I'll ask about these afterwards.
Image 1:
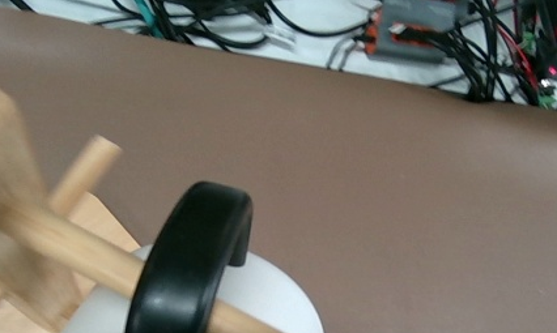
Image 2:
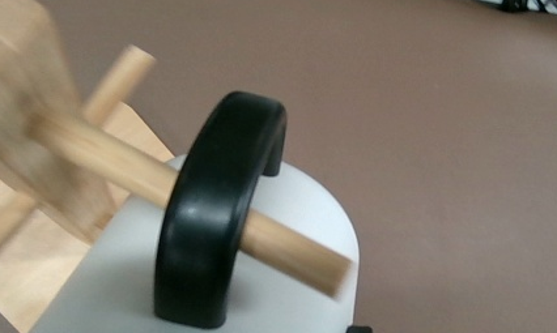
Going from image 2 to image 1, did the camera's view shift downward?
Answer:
no
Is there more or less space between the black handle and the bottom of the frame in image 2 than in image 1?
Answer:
more
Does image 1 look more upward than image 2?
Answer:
yes
